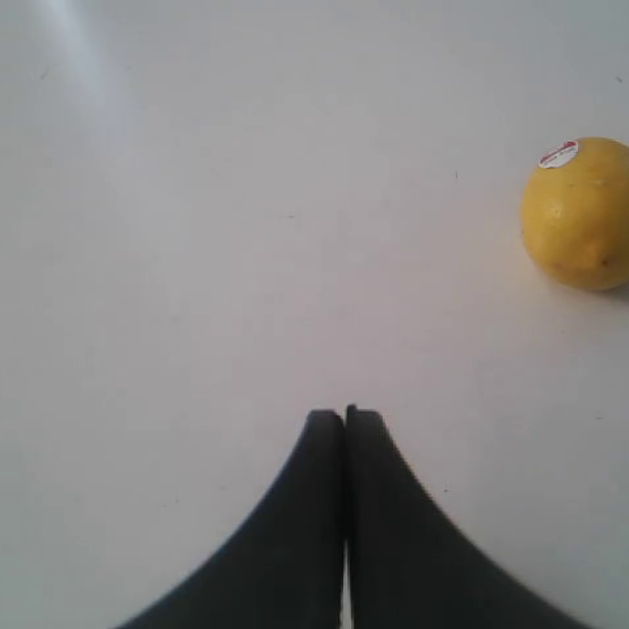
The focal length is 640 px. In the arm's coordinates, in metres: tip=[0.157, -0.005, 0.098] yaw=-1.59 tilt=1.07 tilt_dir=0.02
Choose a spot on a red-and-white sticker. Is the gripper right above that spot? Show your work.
Red-and-white sticker: pixel (562, 153)
Going straight down, the gripper lands at: (360, 612)
Gap right in the image ≈ 0.084 m
Gap up in the image ≈ 0.151 m
Image right, in the arm's axes = (cos(yaw), sin(yaw)) = (cos(-1.59), sin(-1.59)) = (-0.019, -1.000)
Image up, in the arm's axes = (-sin(yaw), cos(yaw)) = (1.000, -0.019)
Move = gap right × image right + gap up × image up = 0.084 × (-0.019, -1.000) + 0.151 × (1.000, -0.019) = (0.149, -0.087) m
Target = tip + move = (0.157, -0.005) + (0.149, -0.087) = (0.306, -0.092) m
Distance to move = √(0.149² + (-0.087)²) = 0.173 m
Lined up (within 0.02 m)? 0.173 ≥ 0.02, so no
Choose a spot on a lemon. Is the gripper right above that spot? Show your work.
Lemon: pixel (594, 206)
Going straight down, the gripper lands at: (360, 612)
Gap right in the image ≈ 0.089 m
Gap up in the image ≈ 0.121 m
Image right, in the arm's axes = (cos(yaw), sin(yaw)) = (cos(-1.59), sin(-1.59)) = (-0.019, -1.000)
Image up, in the arm's axes = (-sin(yaw), cos(yaw)) = (1.000, -0.019)
Move = gap right × image right + gap up × image up = 0.089 × (-0.019, -1.000) + 0.121 × (1.000, -0.019) = (0.119, -0.091) m
Target = tip + move = (0.157, -0.005) + (0.119, -0.091) = (0.276, -0.096) m
Distance to move = √(0.119² + (-0.091)²) = 0.150 m
Lined up (within 0.02 m)? 0.150 ≥ 0.02, so no
